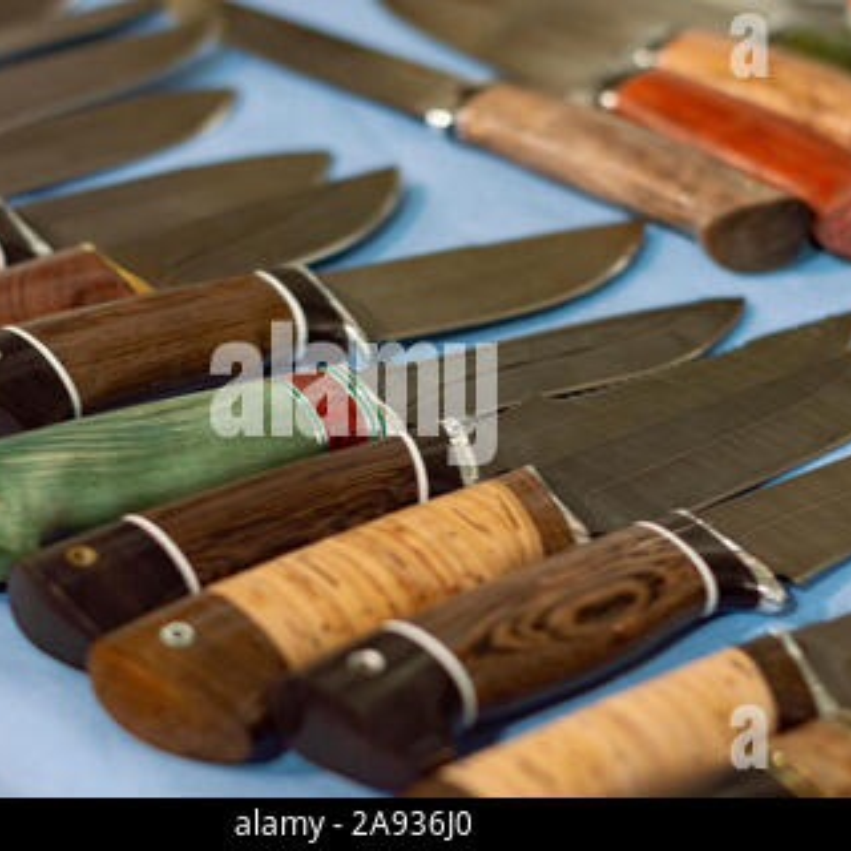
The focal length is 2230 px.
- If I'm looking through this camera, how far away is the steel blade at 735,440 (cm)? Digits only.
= 60.8
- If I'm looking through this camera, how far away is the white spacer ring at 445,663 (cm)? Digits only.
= 50.1
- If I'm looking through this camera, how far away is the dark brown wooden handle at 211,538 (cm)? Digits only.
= 53.7
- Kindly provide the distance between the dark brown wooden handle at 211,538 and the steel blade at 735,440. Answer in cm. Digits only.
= 15.7
